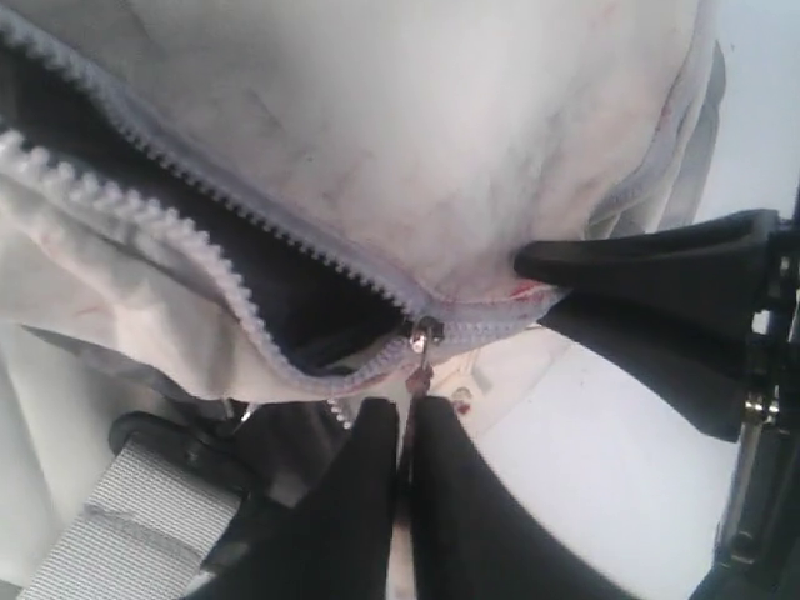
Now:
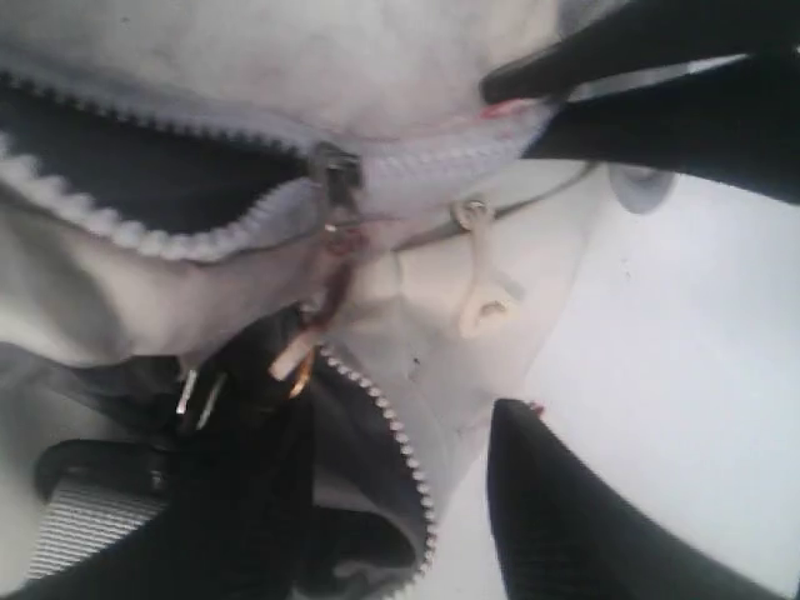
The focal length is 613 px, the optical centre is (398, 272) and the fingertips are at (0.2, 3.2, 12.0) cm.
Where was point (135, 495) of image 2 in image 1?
[173, 463]
